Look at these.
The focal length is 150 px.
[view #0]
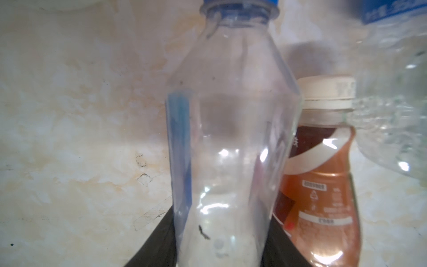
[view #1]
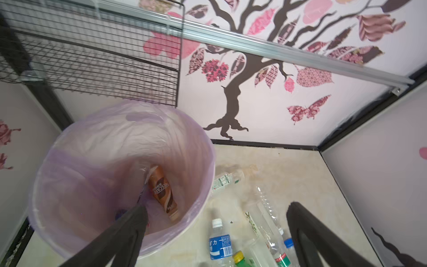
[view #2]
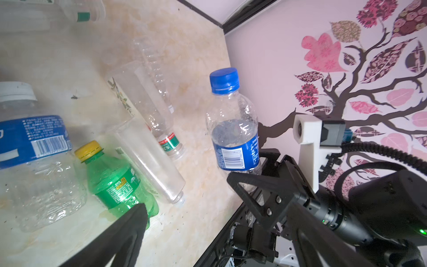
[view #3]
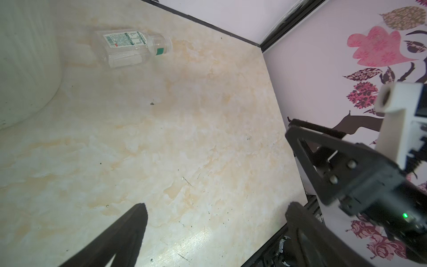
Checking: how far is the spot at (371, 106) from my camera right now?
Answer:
51.2 centimetres
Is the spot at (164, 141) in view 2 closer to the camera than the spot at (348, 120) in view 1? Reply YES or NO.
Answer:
YES
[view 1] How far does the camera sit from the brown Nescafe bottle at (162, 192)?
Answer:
44.2 centimetres
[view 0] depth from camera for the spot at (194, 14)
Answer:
10.0 centimetres
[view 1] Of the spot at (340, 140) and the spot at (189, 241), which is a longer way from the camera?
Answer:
the spot at (340, 140)
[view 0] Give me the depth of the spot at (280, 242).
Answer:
6.1 centimetres
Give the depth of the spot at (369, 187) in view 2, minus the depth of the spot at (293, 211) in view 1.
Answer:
9.0 centimetres
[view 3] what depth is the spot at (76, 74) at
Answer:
28.5 centimetres
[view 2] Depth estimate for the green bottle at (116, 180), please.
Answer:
22.5 centimetres
